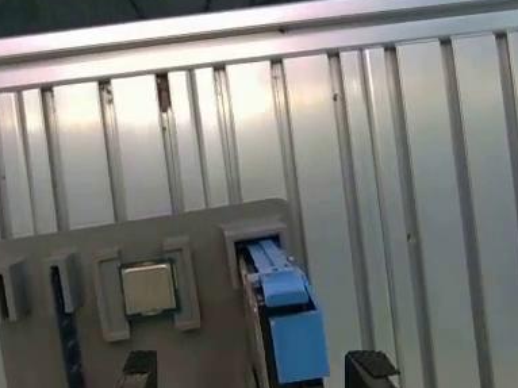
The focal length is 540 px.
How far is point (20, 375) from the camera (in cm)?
35.9
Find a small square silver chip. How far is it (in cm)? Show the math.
Pixel: (148, 289)
Edges: (146, 262), (151, 315)
Span in the image = √((151 − 146)² + (315 − 262)²) = 53 px
Real span ≈ 3.4 cm
Distance = focal length × real span / span in the image = 540 × 3.4 / 53 = 34.6 cm
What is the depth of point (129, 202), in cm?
36.9
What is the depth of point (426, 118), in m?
0.373
